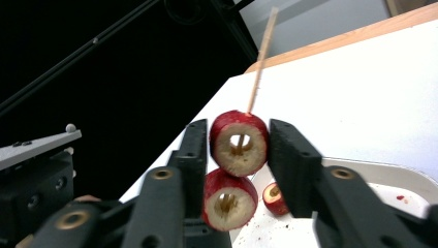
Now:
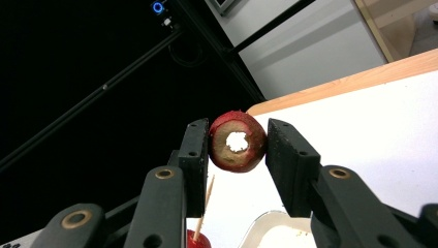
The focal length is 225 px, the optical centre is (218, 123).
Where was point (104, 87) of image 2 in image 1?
[95, 41]
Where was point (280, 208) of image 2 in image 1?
hidden
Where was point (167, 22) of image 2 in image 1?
out of view
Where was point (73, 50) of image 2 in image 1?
out of view
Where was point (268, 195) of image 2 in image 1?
hidden
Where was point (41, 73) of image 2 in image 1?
[24, 21]
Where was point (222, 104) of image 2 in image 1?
[220, 67]
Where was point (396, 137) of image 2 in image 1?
[423, 79]
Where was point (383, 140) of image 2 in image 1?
[407, 82]
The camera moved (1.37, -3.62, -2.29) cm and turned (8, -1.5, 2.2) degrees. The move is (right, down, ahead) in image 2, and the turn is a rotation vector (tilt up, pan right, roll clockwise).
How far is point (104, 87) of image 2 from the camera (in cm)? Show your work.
Same point in image 1: (95, 41)
Lens distortion: small
Corrected for the turn = (95, 41) rotated by (-8, 1.5, -2.2) degrees = (105, 80)
Parallax in y = 80 - 87 = -7 px, too small to triangulate
Depth by eye ≈ 125.1 cm
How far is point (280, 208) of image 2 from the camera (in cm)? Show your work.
Same point in image 1: hidden, so can't triangulate
Depth by eye ≈ 27.8 cm
